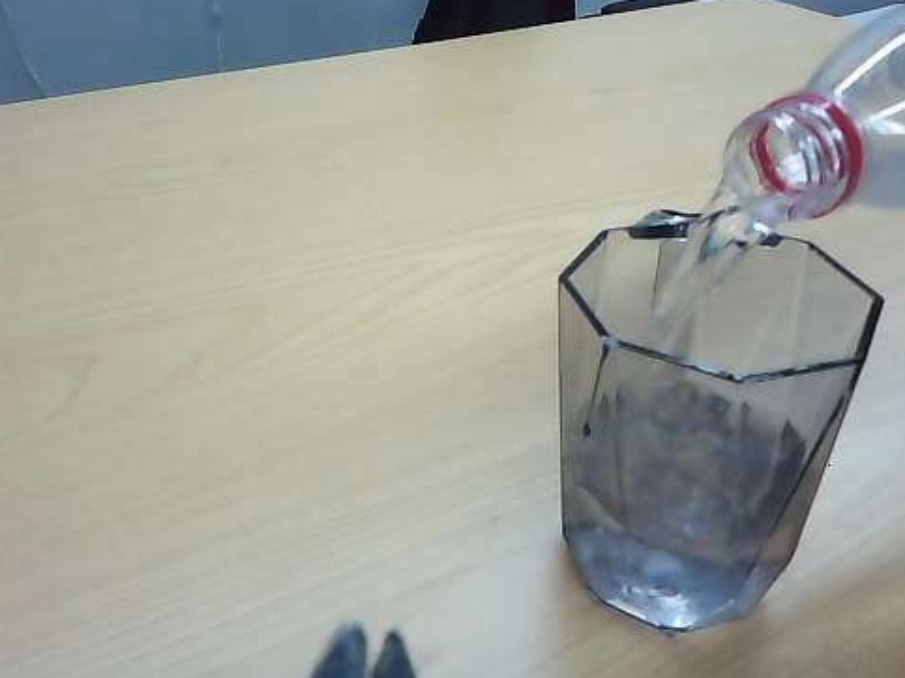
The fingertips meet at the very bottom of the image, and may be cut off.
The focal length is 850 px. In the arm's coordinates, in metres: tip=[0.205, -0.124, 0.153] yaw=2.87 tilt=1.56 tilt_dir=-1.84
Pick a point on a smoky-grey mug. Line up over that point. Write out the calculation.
Smoky-grey mug: at (711, 433)
Spot straight below the gripper: below the image
Offset right in the image ≈ 0.070 m
Offset up in the image ≈ 0.109 m
Image right, in the arm's axes = (cos(yaw), sin(yaw)) = (cos(2.87), sin(2.87)) = (-0.963, 0.268)
Image up, in the arm's axes = (-sin(yaw), cos(yaw)) = (-0.268, -0.963)
Move = offset right * image right + offset up * image up = 0.070 * (-0.963, 0.268) + 0.109 * (-0.268, -0.963) = (-0.097, -0.086) m
Target = tip + move = (0.205, -0.124) + (-0.097, -0.086) = (0.108, -0.210) m
Length of the move = sqrt((-0.097)^2 + (-0.086)^2) = 0.130 m
Lined up to begin with (within 0.02 m)? 0.130 >= 0.02, so no
